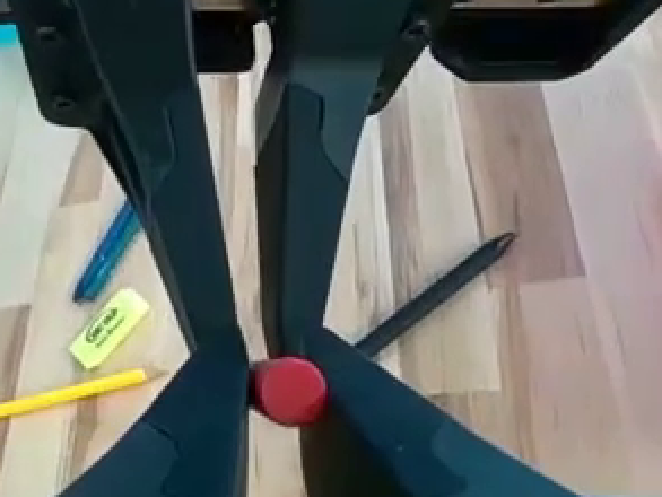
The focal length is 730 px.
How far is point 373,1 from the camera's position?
0.129 m

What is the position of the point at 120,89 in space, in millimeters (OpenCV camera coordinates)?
(-35, -26, 117)

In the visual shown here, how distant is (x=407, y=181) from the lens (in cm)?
41.0

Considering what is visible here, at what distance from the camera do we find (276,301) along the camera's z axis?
121 millimetres

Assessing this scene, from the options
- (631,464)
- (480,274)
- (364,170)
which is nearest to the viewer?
(631,464)

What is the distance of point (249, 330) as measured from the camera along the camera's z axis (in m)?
0.393

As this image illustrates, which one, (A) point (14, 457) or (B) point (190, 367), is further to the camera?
(A) point (14, 457)

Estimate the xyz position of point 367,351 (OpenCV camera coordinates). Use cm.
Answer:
(1.6, 4.9, 36.4)

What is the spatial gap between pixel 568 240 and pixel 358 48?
266 millimetres

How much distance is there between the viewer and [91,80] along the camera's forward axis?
13.3cm

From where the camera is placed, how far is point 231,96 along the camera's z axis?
0.475 meters

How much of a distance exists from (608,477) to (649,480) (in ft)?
0.047

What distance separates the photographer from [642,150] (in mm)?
386

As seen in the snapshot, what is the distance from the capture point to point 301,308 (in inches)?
4.73

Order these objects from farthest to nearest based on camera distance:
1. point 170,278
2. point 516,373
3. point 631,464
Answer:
point 516,373
point 631,464
point 170,278

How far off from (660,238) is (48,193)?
0.358m

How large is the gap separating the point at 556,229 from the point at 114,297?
0.242 m

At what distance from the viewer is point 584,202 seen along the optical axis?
380 millimetres

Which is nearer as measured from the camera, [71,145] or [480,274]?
[480,274]

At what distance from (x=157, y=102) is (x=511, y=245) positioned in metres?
0.285

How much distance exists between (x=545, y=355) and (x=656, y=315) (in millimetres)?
49

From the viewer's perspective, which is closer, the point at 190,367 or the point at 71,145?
the point at 190,367

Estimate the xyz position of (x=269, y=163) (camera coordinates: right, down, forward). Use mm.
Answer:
(-11, -15, 130)
